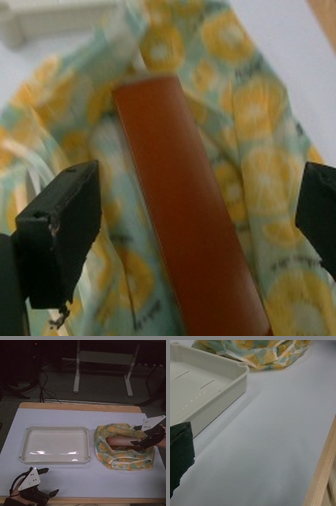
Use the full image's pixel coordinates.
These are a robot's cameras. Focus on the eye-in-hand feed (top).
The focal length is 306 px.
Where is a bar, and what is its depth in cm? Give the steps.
Position in the image: (188, 231)
Edges: (155, 225), (222, 202)
Size in pixels = √((222 - 155)² + (225 - 202)²) = 71 px
Physical size ≈ 4.5 cm
Depth = focal length · physical size / size in pixels = 306 · 4.5 / 71 = 19.4 cm
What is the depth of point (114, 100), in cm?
20.5
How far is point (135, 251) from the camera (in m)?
0.225
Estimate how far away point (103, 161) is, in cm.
23.8
